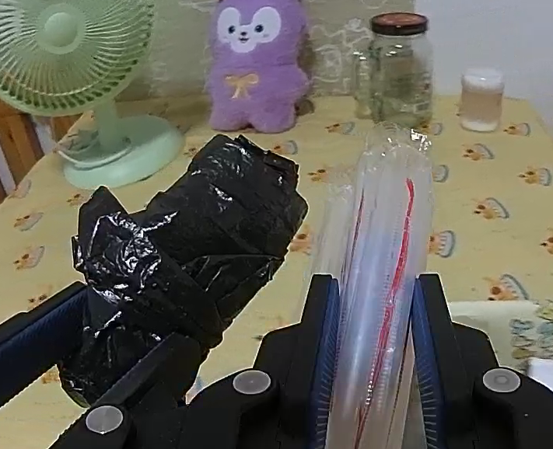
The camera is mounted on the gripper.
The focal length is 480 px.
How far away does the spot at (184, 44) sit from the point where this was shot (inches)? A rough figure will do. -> 27 in.
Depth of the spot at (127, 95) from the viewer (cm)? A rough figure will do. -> 76 cm.
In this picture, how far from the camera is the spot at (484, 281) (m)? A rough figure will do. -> 0.36 m.
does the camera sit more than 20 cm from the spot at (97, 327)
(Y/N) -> N.
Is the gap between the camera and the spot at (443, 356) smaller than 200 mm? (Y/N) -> Y.
